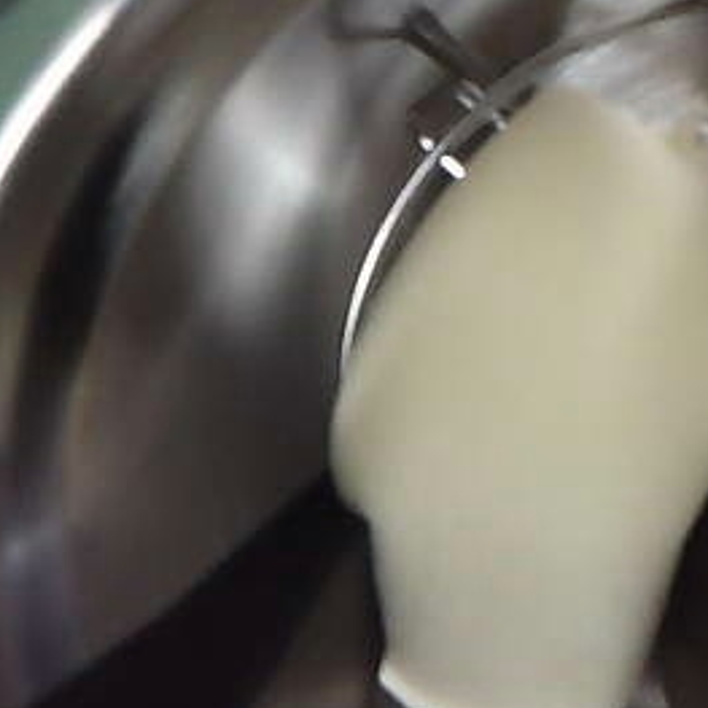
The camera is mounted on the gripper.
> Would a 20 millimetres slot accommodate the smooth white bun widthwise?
No
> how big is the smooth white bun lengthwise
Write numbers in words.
Fifty-four millimetres
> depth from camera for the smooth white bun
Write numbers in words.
Ninety-six millimetres
